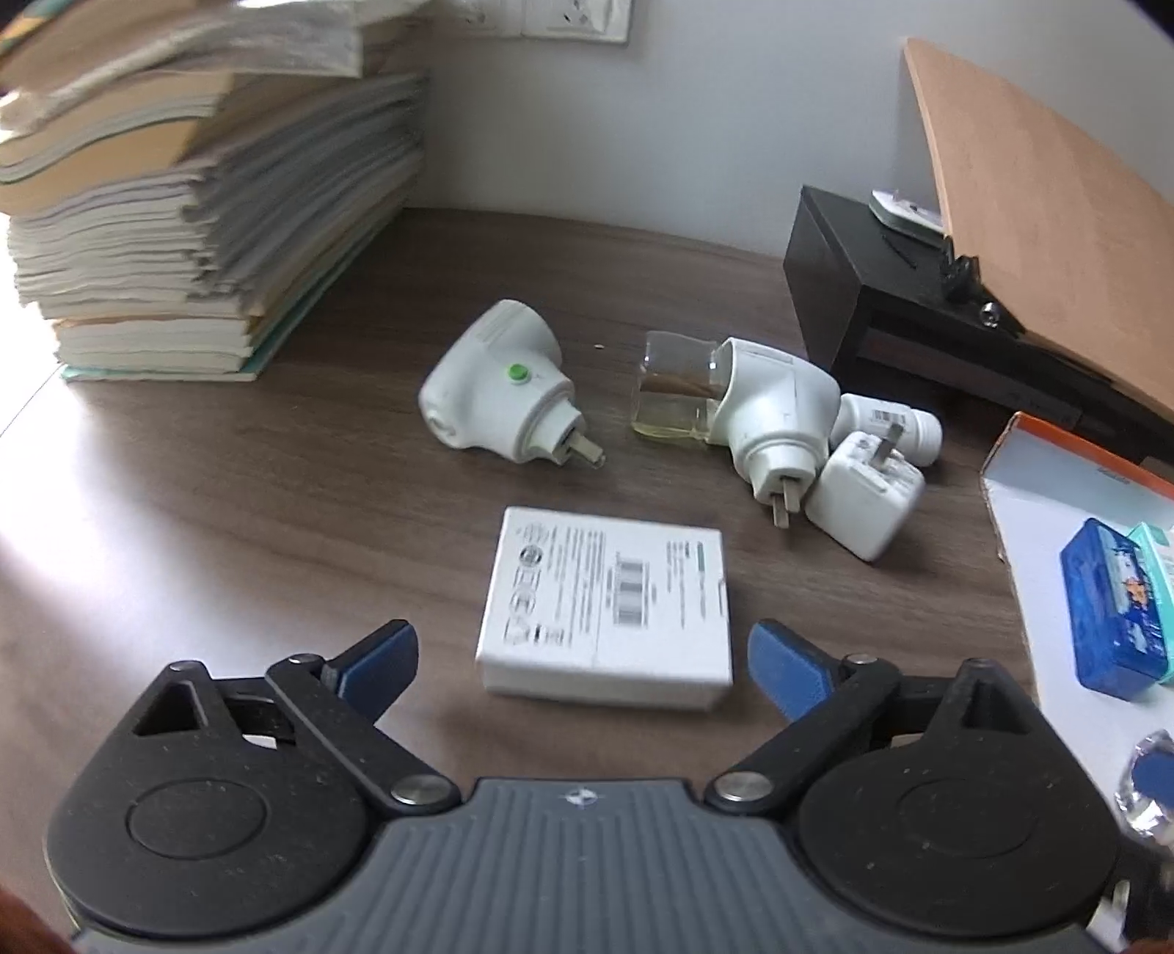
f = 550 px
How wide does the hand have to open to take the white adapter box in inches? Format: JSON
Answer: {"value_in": 2.9}
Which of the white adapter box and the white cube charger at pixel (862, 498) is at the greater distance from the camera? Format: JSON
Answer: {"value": "white cube charger"}
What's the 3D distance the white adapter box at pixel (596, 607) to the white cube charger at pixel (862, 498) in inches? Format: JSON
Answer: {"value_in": 4.5}
